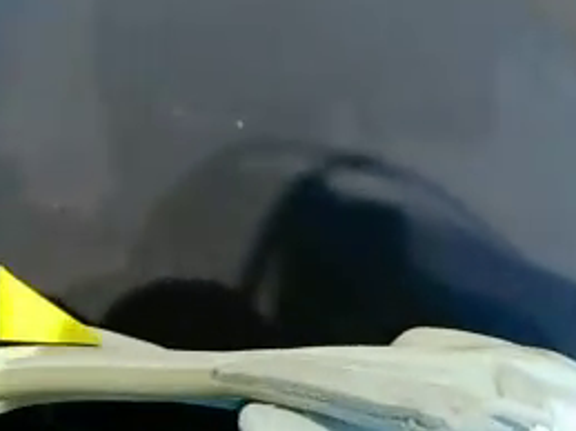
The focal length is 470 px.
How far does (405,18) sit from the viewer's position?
0.26m

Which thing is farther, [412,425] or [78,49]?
[78,49]

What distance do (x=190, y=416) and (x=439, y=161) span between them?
0.17 m

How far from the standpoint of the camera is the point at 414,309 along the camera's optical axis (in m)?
0.20

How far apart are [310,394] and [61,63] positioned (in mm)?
188

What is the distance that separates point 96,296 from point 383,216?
0.424 feet

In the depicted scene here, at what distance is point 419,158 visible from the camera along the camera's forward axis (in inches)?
9.04

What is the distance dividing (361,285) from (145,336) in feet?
0.31

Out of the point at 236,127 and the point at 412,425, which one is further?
the point at 236,127

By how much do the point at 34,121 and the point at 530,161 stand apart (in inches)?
10.36

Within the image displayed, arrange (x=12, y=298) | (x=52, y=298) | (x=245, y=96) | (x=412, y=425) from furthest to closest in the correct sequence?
(x=245, y=96) → (x=52, y=298) → (x=12, y=298) → (x=412, y=425)

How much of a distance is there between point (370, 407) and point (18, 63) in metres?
0.21

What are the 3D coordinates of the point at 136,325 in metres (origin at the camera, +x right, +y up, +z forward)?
(-0.058, -0.040, 0.170)

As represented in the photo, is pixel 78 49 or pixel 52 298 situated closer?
pixel 52 298

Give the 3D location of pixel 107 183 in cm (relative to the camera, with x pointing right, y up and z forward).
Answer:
(-7.3, 1.6, 18.3)

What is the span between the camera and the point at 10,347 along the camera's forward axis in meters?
0.10

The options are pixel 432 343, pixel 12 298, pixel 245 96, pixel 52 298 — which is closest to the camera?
pixel 12 298

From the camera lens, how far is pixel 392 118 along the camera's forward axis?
23.2 cm

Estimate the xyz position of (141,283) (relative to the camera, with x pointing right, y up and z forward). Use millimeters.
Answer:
(-57, -25, 175)

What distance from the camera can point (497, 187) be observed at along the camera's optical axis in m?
0.24

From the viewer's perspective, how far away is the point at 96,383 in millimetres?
95

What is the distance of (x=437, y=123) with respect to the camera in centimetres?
24.0

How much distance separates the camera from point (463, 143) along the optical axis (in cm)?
24.2
